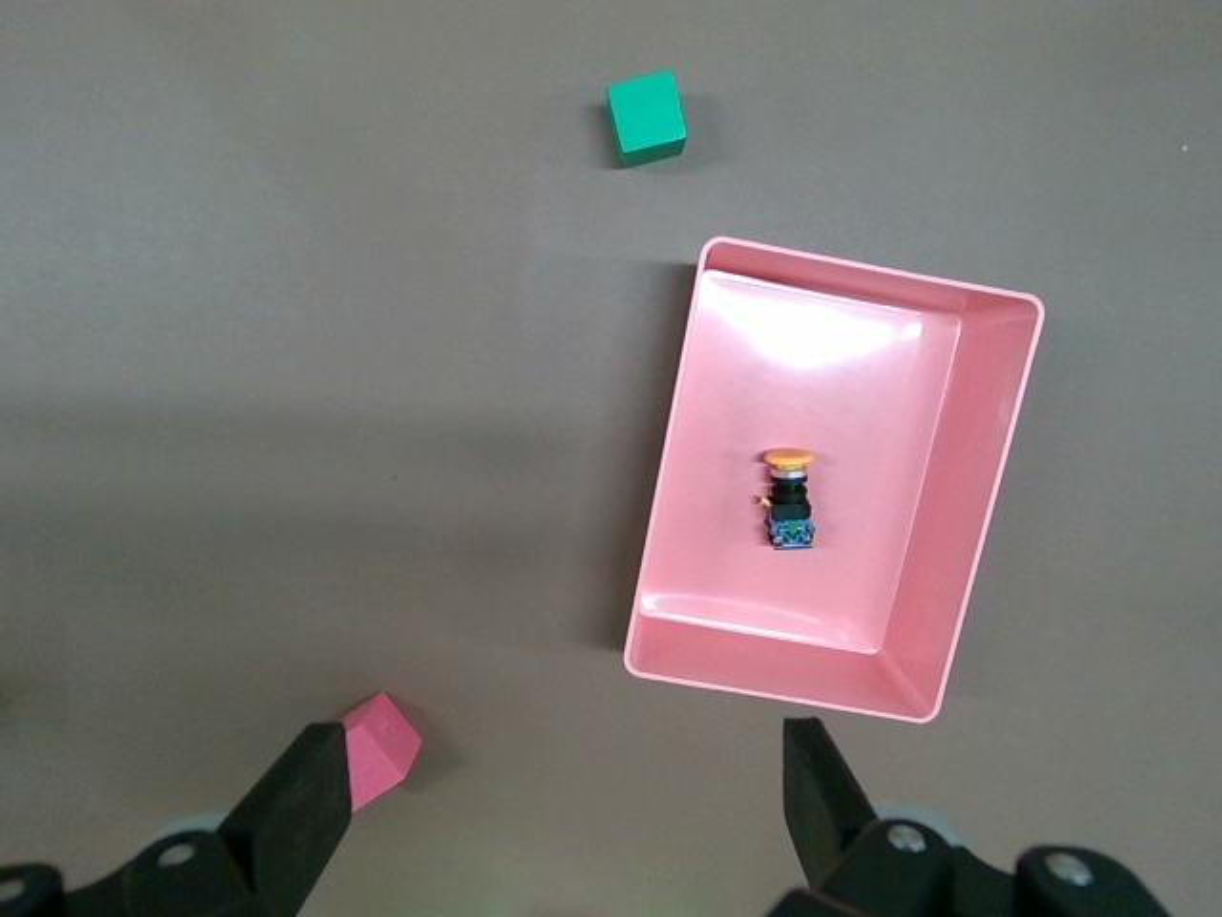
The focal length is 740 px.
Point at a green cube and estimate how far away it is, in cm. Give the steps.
Pixel: (644, 115)
Edges: (639, 77), (655, 161)
Size in the image = √((655 - 639)² + (161 - 77)²) = 86 px
Physical size ≈ 6.0 cm
Distance = focal length × physical size / size in the image = 740 × 6.0 / 86 = 51.6 cm
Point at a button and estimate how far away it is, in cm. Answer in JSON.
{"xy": [787, 503], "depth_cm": 60.0}
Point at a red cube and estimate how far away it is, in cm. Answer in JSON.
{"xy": [379, 746], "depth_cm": 60.3}
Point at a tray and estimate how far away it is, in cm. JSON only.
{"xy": [661, 480], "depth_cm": 57.5}
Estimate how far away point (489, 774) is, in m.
0.676
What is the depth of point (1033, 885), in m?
0.094
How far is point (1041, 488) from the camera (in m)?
0.622
